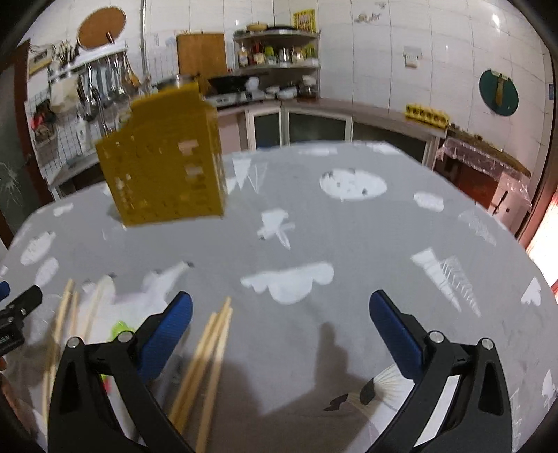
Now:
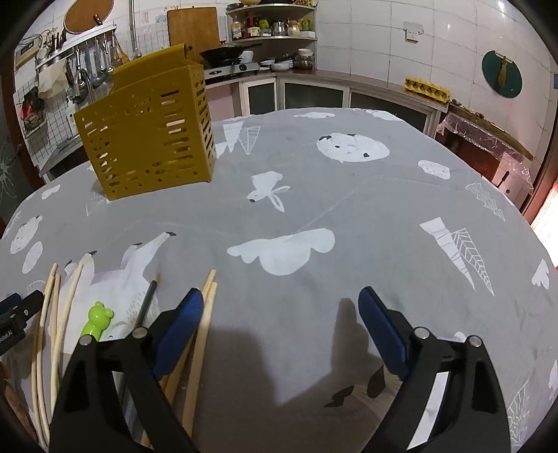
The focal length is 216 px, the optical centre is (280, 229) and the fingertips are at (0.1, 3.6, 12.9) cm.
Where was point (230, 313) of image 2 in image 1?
[244, 334]
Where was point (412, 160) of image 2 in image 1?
[407, 194]
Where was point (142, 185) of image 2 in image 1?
[158, 215]
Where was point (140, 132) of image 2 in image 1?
[158, 167]
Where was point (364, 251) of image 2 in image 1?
[360, 281]
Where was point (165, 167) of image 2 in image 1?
[180, 200]
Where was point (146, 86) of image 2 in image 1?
[165, 125]
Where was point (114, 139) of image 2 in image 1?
[133, 171]
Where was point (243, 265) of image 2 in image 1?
[254, 294]
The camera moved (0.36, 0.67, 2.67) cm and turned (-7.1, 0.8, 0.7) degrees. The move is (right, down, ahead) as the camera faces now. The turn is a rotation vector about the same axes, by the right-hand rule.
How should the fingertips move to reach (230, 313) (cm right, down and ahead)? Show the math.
In image 1: (244, 334)
Lens distortion: small
Corrected for the turn = (244, 334) rotated by (7.1, -0.8, -0.7) degrees = (244, 303)
Disparity in x = 244 - 230 = 14 px
Pixels from centre = 244 - 280 = -36 px
Depth = (focal length * move right - pixels from centre * move ahead) / disparity = (216 * 0.36 - (-36) * 2.67) / 14 = (77.76 - (-96.12)) / 14 = 173.88 / 14 = 12.4 cm
Right of the camera ≈ -3.1 cm
Down from the camera ≈ 5.2 cm
From the fingertips = (right, down, depth) - fingertips = (-3.1, 5.2, 12.4) - (0.1, 3.6, 12.9) = (-3.2, 1.6, -0.5) cm
Between the fingers? maybe
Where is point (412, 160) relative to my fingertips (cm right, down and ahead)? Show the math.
In image 1: (407, 194)
Lens distortion: too large to triangulate
Depth by eye ≈ 25.9 cm
Right of the camera ≈ 19.2 cm
Down from the camera ≈ -10.0 cm
From the fingertips = (right, down, depth) - fingertips = (19.2, -10.0, 25.9) - (0.1, 3.6, 12.9) = (19.1, -13.6, 13.0) cm
Between the fingers? no
